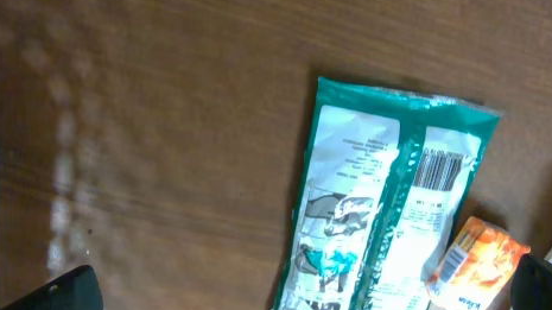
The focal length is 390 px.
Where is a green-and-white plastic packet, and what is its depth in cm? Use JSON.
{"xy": [398, 141], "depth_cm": 28.1}
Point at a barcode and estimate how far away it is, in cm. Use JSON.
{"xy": [441, 165], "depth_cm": 29.0}
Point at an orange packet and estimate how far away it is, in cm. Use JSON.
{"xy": [482, 255], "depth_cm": 29.5}
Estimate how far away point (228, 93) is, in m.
0.286
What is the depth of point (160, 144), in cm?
29.3
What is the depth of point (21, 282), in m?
0.318
